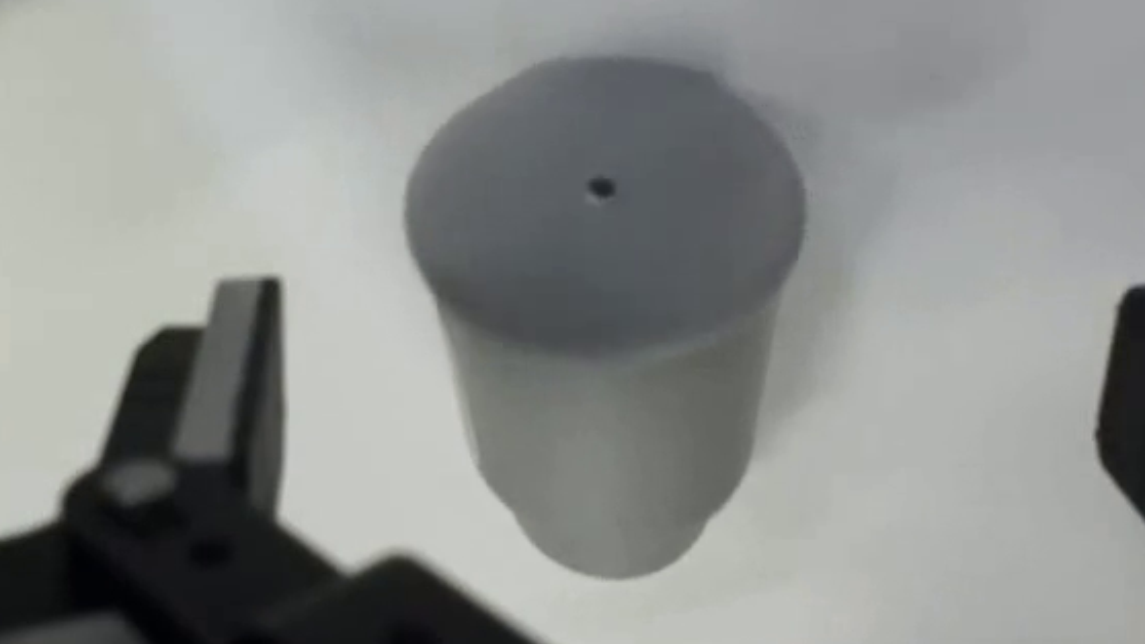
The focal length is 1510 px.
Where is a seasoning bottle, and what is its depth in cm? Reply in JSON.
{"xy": [604, 275], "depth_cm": 16.6}
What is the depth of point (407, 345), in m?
0.244
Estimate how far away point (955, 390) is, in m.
0.215
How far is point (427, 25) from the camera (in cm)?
19.7
